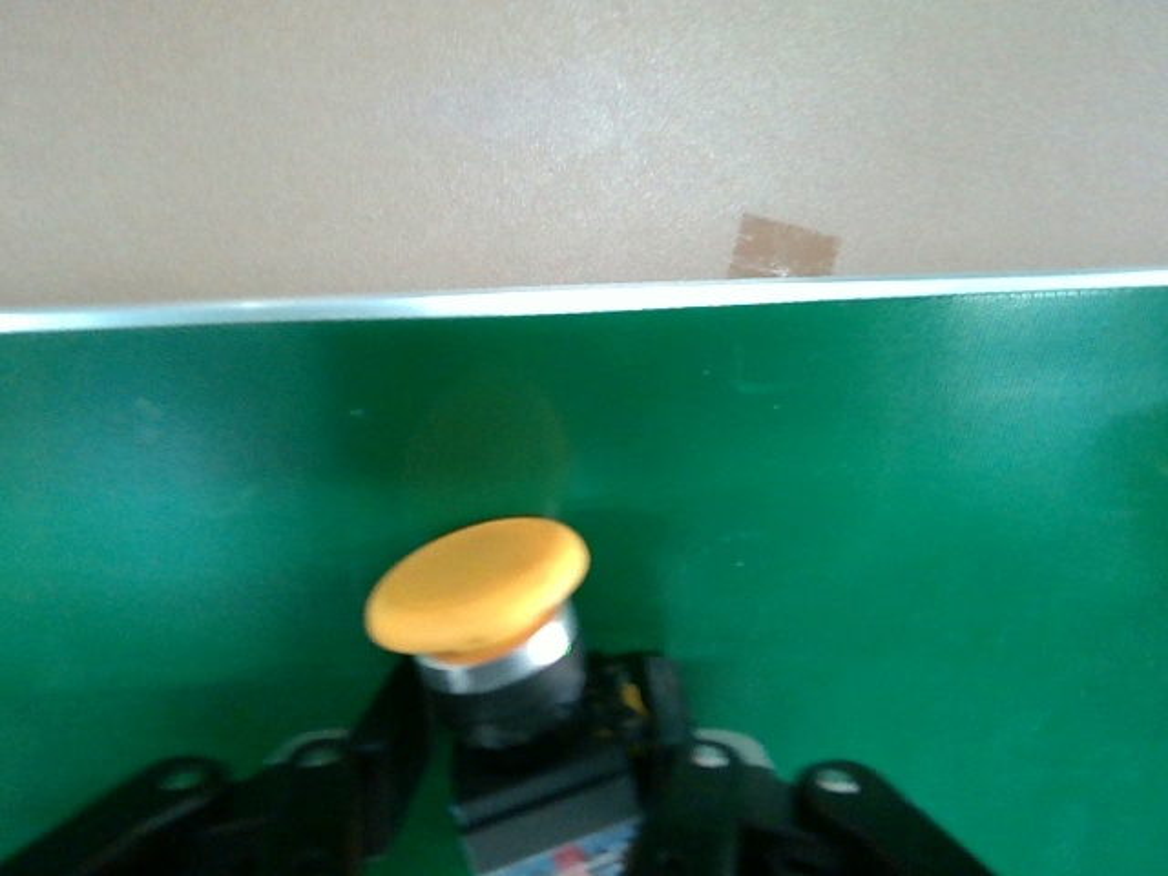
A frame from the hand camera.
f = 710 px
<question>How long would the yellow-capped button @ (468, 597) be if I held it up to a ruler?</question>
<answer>I'd guess 4.0 cm.</answer>
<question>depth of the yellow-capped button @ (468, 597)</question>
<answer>About 12.1 cm.</answer>
